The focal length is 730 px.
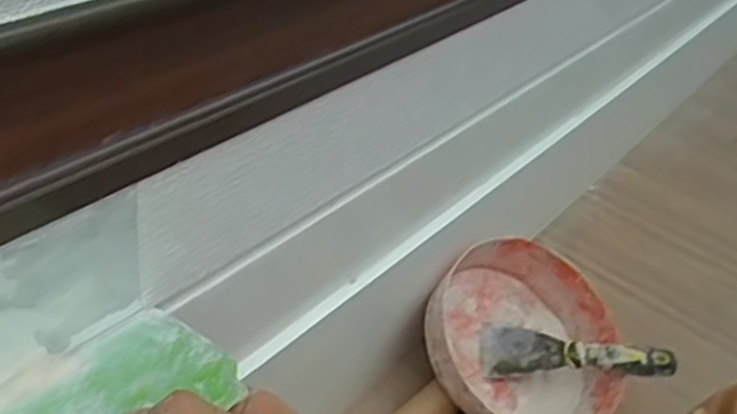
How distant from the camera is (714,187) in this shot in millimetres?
1232

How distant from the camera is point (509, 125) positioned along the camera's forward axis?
128.1 centimetres

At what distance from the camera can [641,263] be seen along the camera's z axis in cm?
104.4

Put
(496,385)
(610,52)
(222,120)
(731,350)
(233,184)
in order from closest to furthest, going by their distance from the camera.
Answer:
(222,120)
(233,184)
(496,385)
(731,350)
(610,52)

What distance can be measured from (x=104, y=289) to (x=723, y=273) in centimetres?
92.2

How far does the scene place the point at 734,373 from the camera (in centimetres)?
90.0

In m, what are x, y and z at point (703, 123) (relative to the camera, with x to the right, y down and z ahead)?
(0.621, -0.155, 1.403)

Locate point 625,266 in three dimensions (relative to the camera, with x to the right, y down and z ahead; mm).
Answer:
(354, 83, 1035)

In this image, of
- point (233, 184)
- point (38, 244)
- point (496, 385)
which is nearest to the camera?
point (38, 244)

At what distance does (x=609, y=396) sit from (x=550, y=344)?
0.08 m

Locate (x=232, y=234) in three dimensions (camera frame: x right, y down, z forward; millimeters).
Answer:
(-88, 18, 467)

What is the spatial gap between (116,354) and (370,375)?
435 millimetres

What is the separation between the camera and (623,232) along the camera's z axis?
1104 millimetres

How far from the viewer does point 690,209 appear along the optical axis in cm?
117.4

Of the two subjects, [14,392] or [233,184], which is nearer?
[14,392]

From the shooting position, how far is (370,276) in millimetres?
658

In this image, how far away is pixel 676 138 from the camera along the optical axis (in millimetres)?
1334

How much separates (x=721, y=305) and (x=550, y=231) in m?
0.24

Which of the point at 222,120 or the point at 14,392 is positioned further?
the point at 222,120

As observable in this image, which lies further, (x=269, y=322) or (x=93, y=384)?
(x=269, y=322)

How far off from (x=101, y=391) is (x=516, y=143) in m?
1.05

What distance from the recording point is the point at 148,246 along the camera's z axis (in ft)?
1.33

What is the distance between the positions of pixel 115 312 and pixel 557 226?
81.8 centimetres
